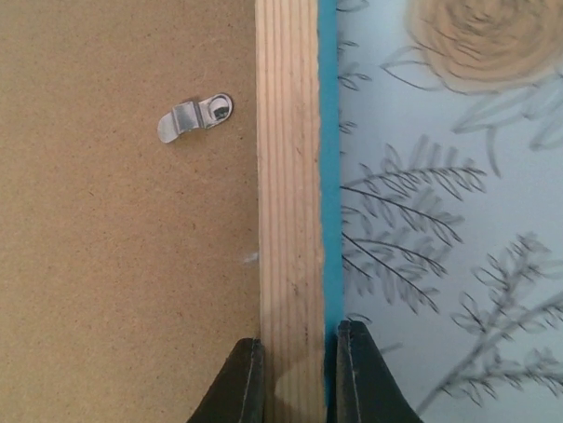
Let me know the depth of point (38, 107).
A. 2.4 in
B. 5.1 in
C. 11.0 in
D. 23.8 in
B
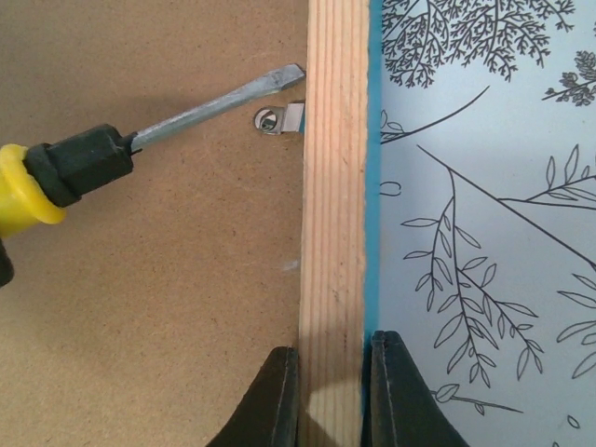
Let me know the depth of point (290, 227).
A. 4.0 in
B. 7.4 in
A
